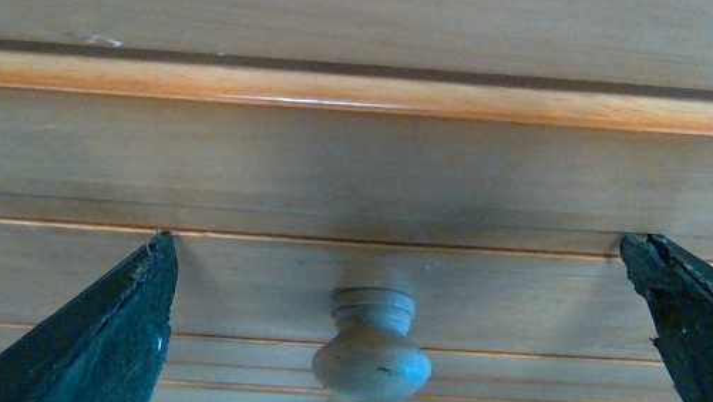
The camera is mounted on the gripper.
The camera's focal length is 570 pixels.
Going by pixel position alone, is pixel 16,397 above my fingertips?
No.

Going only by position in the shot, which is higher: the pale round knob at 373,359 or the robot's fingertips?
The robot's fingertips.

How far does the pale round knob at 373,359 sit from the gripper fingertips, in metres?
Roughly 0.028 metres.

